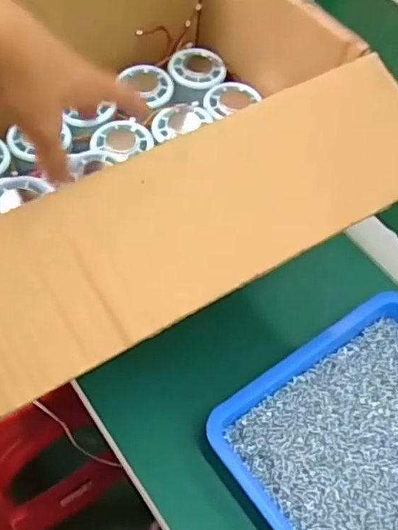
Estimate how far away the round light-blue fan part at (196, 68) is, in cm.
55.0
